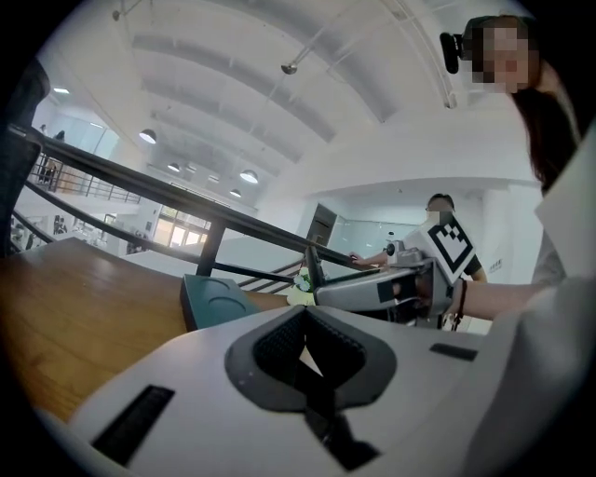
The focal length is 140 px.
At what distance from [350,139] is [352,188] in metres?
1.239

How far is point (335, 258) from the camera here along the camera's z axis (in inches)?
34.16

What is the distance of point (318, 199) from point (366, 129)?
200.0 centimetres

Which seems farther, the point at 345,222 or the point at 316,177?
the point at 345,222

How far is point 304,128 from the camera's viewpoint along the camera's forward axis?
9.305 ft

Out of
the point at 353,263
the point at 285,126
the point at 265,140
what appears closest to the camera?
the point at 353,263

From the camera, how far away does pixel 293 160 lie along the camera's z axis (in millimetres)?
3981

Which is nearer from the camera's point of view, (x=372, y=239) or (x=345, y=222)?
(x=372, y=239)

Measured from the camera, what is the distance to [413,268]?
11.7cm

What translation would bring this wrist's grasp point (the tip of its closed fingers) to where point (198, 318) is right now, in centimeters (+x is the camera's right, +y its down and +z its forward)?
(-18.0, 8.1, 7.8)

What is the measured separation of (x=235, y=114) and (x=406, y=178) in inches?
163.36

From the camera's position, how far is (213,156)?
434.7 cm

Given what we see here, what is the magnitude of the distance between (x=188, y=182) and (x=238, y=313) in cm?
651.5

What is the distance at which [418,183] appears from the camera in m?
1.382

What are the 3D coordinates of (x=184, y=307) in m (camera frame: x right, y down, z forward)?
(-0.256, 0.153, 0.240)

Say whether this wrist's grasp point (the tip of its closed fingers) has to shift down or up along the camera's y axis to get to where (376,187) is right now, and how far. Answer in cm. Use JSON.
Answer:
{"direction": "up", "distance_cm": 82.4}

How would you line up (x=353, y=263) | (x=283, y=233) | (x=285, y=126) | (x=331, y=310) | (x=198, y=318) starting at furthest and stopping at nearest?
1. (x=285, y=126)
2. (x=353, y=263)
3. (x=283, y=233)
4. (x=198, y=318)
5. (x=331, y=310)

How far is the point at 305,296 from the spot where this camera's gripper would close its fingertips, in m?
0.449

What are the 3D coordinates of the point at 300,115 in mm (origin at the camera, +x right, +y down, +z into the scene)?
(-10, -2699, 2487)

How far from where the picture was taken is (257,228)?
1.868 feet

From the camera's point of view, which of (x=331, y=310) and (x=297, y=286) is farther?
(x=297, y=286)

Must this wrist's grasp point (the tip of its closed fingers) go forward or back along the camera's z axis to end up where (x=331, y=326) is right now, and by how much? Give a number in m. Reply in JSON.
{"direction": "back", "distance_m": 0.036}

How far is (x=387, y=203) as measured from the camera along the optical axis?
3197 millimetres

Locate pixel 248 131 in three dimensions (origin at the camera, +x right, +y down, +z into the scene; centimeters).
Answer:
(-142.9, -290.9, 315.7)

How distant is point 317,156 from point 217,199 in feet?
14.837

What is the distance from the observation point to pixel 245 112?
104.63 inches

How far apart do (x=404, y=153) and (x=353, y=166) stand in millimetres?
897
